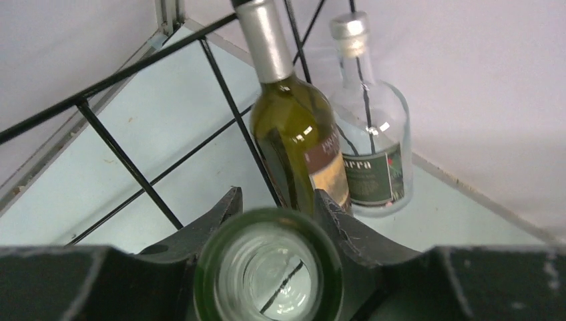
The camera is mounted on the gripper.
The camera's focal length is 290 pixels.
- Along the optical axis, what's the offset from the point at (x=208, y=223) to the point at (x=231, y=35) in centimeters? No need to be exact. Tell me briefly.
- 35 centimetres, approximately.
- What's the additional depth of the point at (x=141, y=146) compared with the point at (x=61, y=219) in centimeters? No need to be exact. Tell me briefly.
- The gap is 5 centimetres.
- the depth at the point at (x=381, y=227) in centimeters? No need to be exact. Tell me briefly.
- Roughly 41 centimetres from the viewpoint.
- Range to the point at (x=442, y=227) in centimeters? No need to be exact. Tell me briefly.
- Somewhere near 45 centimetres.
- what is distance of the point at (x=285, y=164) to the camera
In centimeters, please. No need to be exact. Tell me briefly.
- Estimated at 24 centimetres.
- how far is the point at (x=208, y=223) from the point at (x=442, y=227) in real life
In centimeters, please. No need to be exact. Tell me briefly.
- Estimated: 45 centimetres.
